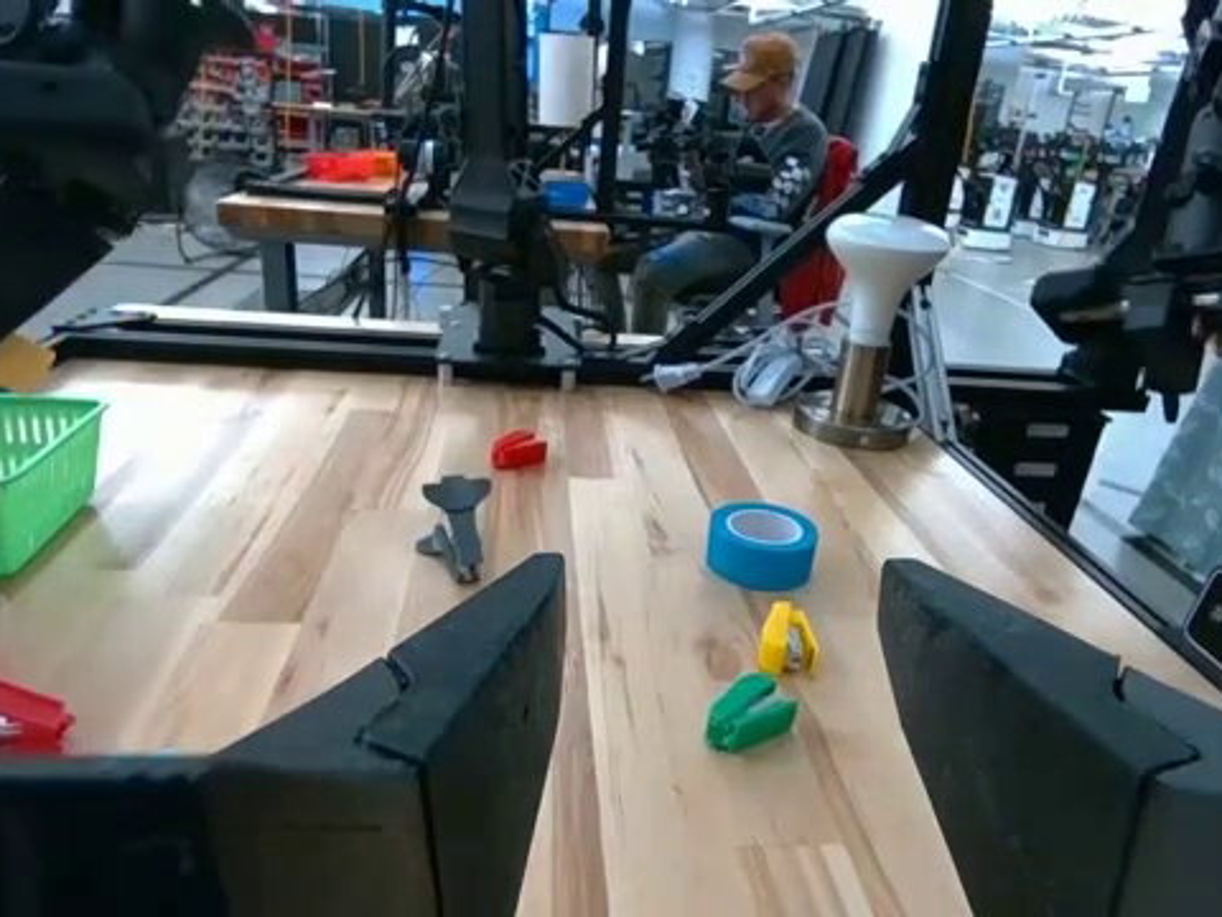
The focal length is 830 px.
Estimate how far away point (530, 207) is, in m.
0.674
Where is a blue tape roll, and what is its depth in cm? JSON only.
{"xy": [762, 533], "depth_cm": 47.6}
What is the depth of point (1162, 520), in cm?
316.4
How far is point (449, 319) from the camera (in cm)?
79.7
